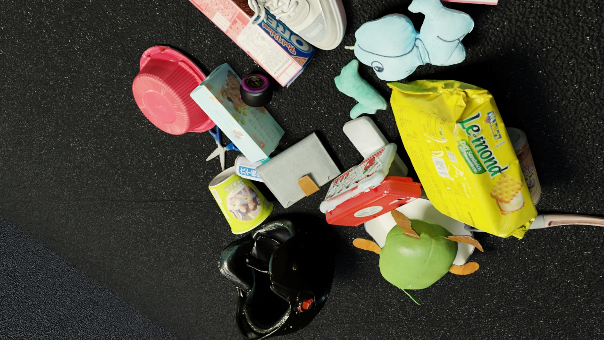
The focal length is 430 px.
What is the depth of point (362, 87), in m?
0.651
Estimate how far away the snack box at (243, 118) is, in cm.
78.3
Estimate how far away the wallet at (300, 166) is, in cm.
80.6
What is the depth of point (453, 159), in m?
0.565
